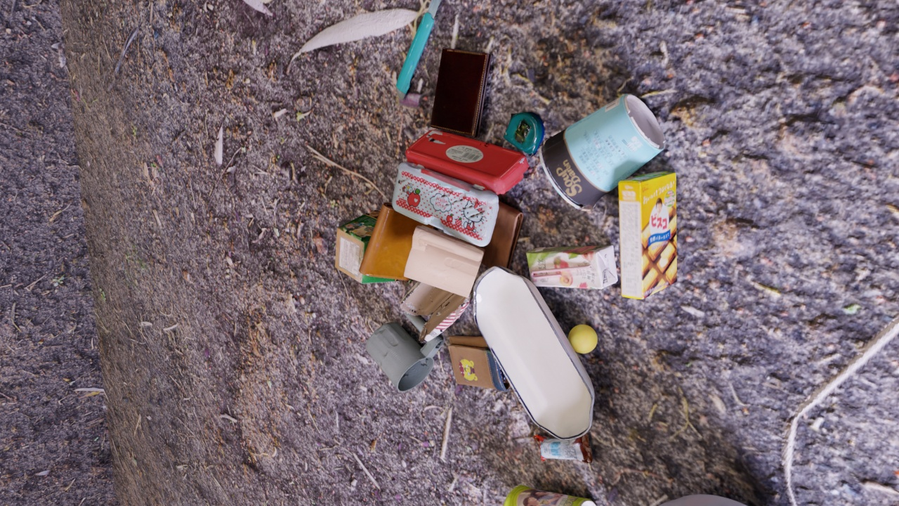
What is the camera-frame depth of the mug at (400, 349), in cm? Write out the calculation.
Edges: (383, 324), (425, 379)
Actual span across the line of sight: about 12.5 cm
Apparent span = sqrt((425 - 383)^2 + (379 - 324)^2) = 69 px
Focal length: about 640 px
Distance = focal length * actual span / apparent span = 640 * 12.5 / 69 = 115.9 cm
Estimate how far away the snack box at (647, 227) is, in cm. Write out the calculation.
Edges: (647, 173), (650, 295)
Actual span across the line of sight: about 14.5 cm
Apparent span = sqrt((650 - 647)^2 + (295 - 173)^2) = 122 px
Distance = focal length * actual span / apparent span = 640 * 14.5 / 122 = 76.1 cm
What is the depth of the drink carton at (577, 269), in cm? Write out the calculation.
Edges: (528, 270), (616, 266)
Actual span across the line of sight: about 12.0 cm
Apparent span = sqrt((616 - 528)^2 + (270 - 266)^2) = 88 px
Distance = focal length * actual span / apparent span = 640 * 12.0 / 88 = 87.3 cm
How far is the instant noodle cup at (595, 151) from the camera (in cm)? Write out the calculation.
Edges: (553, 187), (650, 109)
Actual span across the line of sight: about 15.1 cm
Apparent span = sqrt((650 - 553)^2 + (187 - 109)^2) = 124 px
Distance = focal length * actual span / apparent span = 640 * 15.1 / 124 = 77.9 cm
